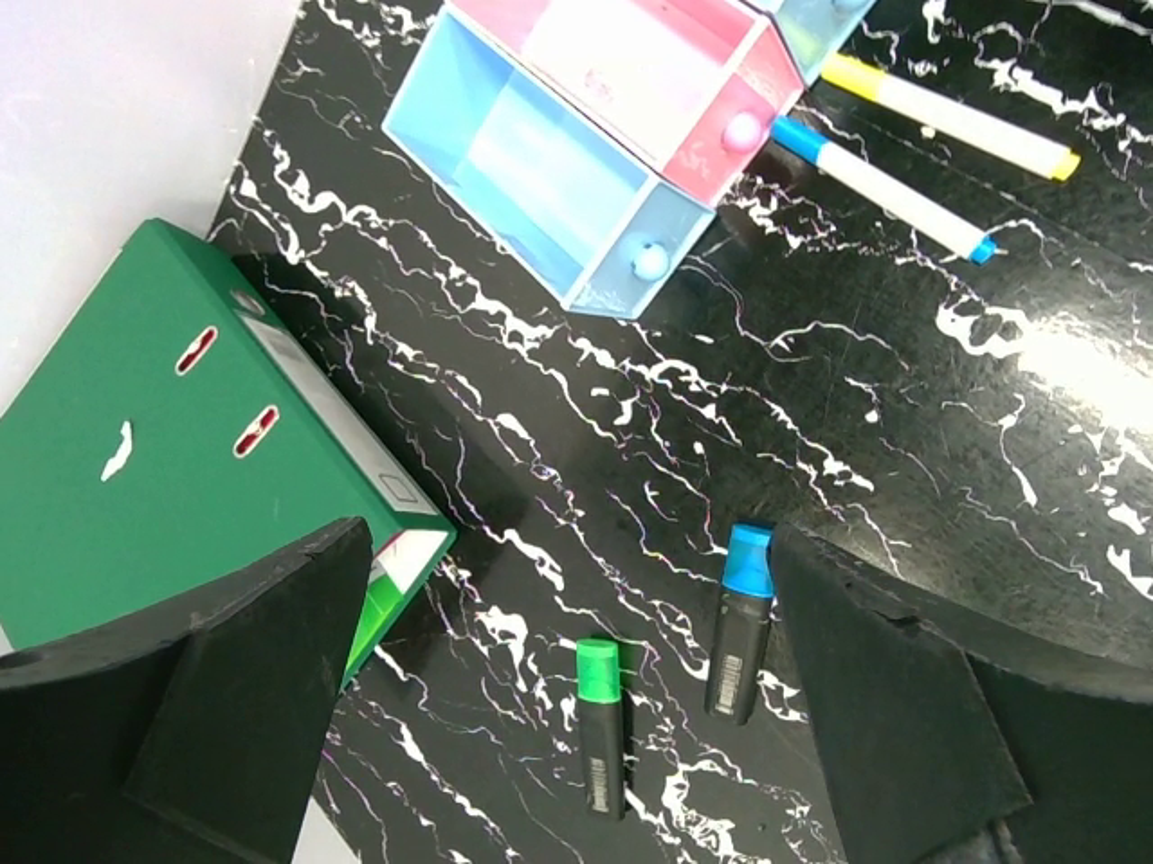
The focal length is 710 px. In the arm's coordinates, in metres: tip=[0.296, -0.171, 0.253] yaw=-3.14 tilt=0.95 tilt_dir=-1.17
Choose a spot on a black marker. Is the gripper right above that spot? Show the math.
Black marker: at (746, 585)
Going straight down, the gripper lands at: (796, 471)
Gap right in the image ≈ -0.020 m
Gap up in the image ≈ -0.059 m
Image right, in the arm's axes = (cos(yaw), sin(yaw)) = (cos(-3.14), sin(-3.14)) = (-1.000, -0.002)
Image up, in the arm's axes = (-sin(yaw), cos(yaw)) = (0.002, -1.000)
Move = gap right · image right + gap up · image up = -0.020 · (-1.000, -0.002) + (-0.059) · (0.002, -1.000) = (0.020, 0.059) m
Target = tip + move = (0.296, -0.171) + (0.020, 0.059) = (0.316, -0.112) m
Length of the move = √(0.020² + 0.059²) = 0.062 m
Lined up (within 0.02 m)? 0.062 ≥ 0.02, so no
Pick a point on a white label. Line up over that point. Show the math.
White label: at (366, 450)
Going straight down, the gripper lands at: (796, 471)
Gap right in the image ≈ -0.261 m
Gap up in the image ≈ 0.004 m
Image right, in the arm's axes = (cos(yaw), sin(yaw)) = (cos(-3.14), sin(-3.14)) = (-1.000, -0.002)
Image up, in the arm's axes = (-sin(yaw), cos(yaw)) = (0.002, -1.000)
Move = gap right · image right + gap up · image up = -0.261 · (-1.000, -0.002) + 0.004 · (0.002, -1.000) = (0.261, -0.003) m
Target = tip + move = (0.296, -0.171) + (0.261, -0.003) = (0.557, -0.174) m
Length of the move = √(0.261² + (-0.003)²) = 0.261 m
Lined up before moving (within 0.02 m)? 0.261 ≥ 0.02, so no
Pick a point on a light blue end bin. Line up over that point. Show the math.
Light blue end bin: at (582, 215)
Going straight down, the gripper lands at: (796, 471)
Gap right in the image ≈ -0.123 m
Gap up in the image ≈ 0.146 m
Image right, in the arm's axes = (cos(yaw), sin(yaw)) = (cos(-3.14), sin(-3.14)) = (-1.000, -0.002)
Image up, in the arm's axes = (-sin(yaw), cos(yaw)) = (0.002, -1.000)
Move = gap right · image right + gap up · image up = -0.123 · (-1.000, -0.002) + 0.146 · (0.002, -1.000) = (0.123, -0.146) m
Target = tip + move = (0.296, -0.171) + (0.123, -0.146) = (0.419, -0.317) m
Length of the move = √(0.123² + (-0.146)²) = 0.191 m
Lined up before moving (within 0.02 m)? 0.191 ≥ 0.02, so no
